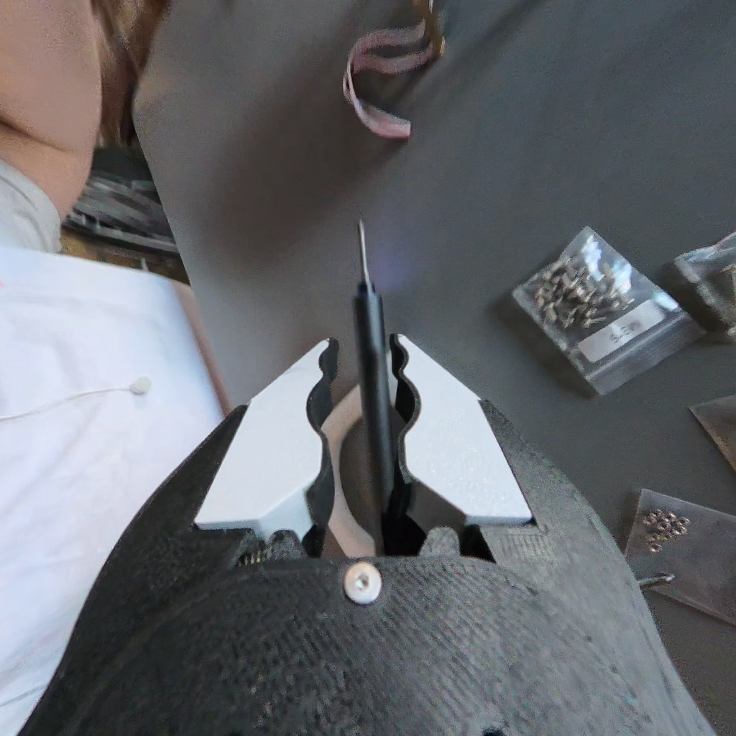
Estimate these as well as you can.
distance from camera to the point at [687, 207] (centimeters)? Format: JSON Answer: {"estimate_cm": 12.0}
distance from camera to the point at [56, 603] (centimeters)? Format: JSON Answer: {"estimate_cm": 19.0}
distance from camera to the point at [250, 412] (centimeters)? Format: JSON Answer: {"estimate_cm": 9.1}
